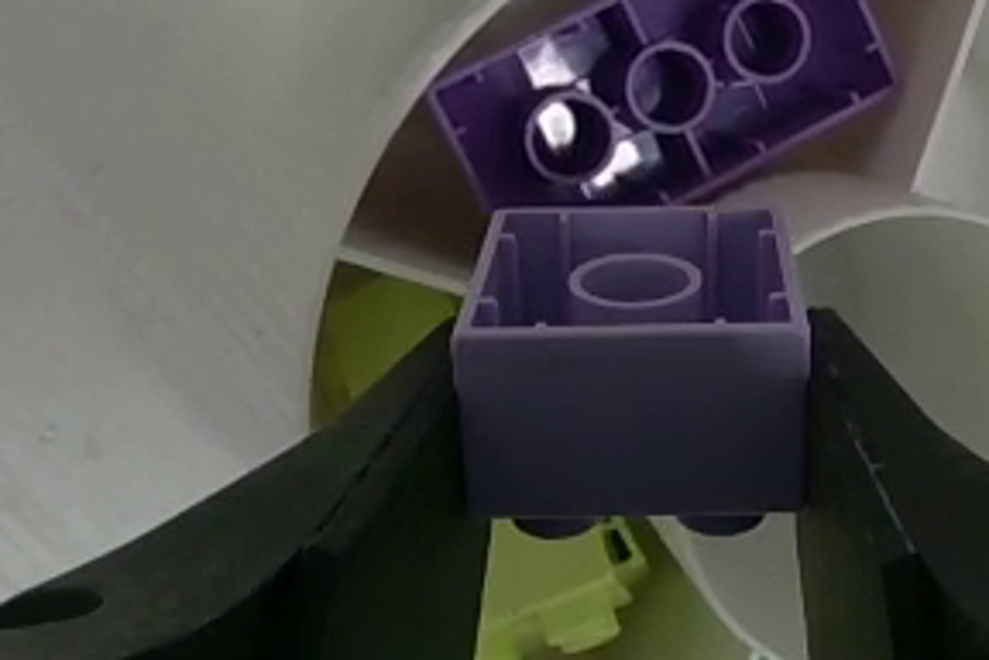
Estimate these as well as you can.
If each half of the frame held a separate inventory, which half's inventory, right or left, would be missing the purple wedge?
left
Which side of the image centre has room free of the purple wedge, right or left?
left
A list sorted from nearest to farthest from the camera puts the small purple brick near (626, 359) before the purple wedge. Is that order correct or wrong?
correct
